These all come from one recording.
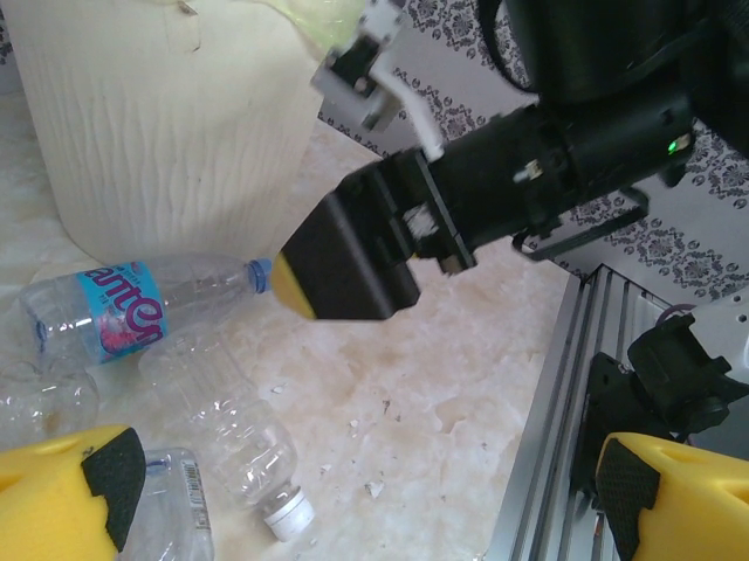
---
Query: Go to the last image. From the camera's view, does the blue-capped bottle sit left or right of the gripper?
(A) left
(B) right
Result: A
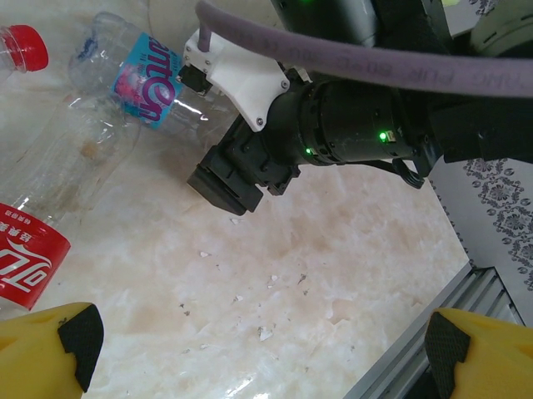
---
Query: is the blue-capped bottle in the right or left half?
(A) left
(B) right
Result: A
